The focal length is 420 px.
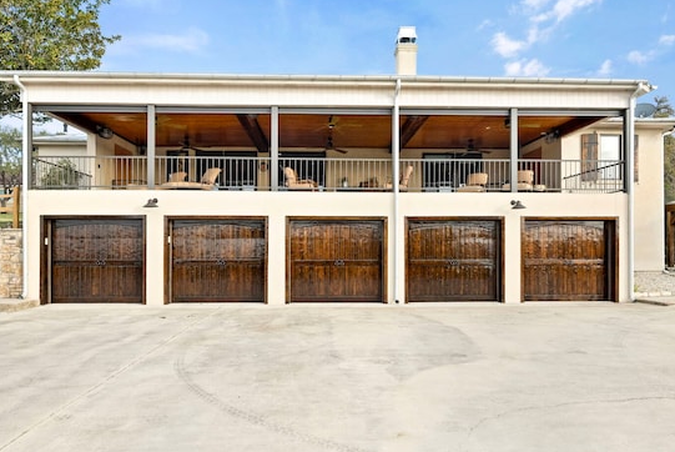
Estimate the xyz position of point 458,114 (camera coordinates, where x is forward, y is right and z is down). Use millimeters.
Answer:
(10310, 2942, -2712)

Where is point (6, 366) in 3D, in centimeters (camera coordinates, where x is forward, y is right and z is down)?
(518, -407, 173)

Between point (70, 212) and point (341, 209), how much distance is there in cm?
629

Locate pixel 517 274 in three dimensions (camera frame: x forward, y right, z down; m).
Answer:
(10.09, 4.30, 1.15)

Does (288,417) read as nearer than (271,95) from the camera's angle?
Yes

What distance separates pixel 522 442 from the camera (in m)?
3.21

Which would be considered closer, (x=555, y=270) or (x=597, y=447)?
(x=597, y=447)

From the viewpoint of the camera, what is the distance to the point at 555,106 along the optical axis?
10286mm

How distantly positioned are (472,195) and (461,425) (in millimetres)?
7372

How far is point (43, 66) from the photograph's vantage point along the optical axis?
13789mm

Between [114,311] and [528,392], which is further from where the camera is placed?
[114,311]

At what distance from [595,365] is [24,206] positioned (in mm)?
11564

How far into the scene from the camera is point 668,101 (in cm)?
3652

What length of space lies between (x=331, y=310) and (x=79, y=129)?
9.18 meters

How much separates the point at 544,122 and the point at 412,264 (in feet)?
18.4

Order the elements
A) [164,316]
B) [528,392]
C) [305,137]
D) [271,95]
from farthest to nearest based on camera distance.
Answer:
[305,137] > [271,95] > [164,316] > [528,392]

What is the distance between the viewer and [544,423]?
3545 millimetres

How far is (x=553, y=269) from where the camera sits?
1031 centimetres

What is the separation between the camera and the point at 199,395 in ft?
13.8

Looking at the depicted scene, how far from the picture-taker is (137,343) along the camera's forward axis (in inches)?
248

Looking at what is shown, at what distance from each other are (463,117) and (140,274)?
8816 millimetres

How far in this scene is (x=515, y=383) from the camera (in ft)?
14.9

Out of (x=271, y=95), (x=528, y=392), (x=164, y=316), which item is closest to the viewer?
(x=528, y=392)
